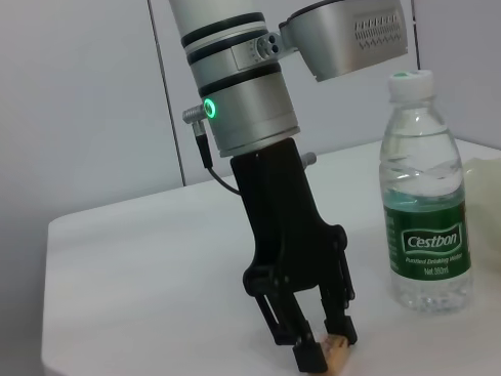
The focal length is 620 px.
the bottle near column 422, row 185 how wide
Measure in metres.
approx. 0.057 m

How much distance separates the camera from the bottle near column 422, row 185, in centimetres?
approx. 44.8 cm

